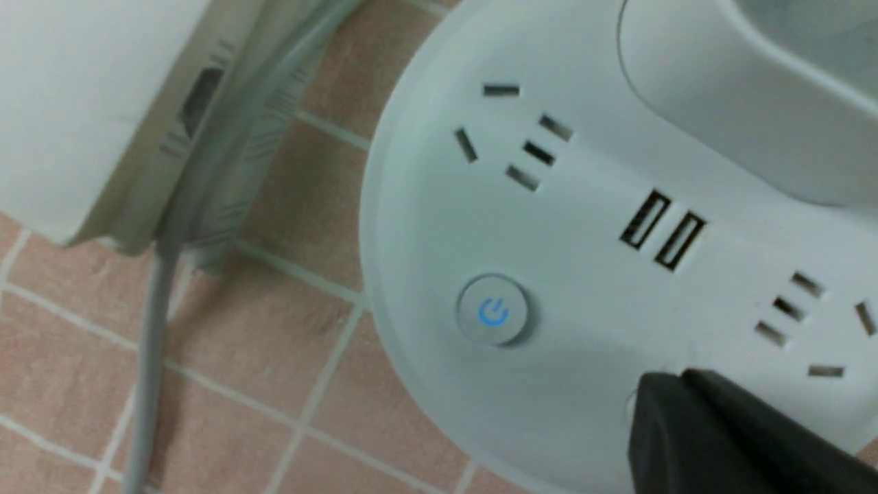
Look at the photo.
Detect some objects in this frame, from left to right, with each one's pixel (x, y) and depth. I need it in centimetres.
- white plastic box: [104, 104], 13.5 cm
- gray cable: [198, 177], 15.7 cm
- round white power strip: [538, 241], 13.5 cm

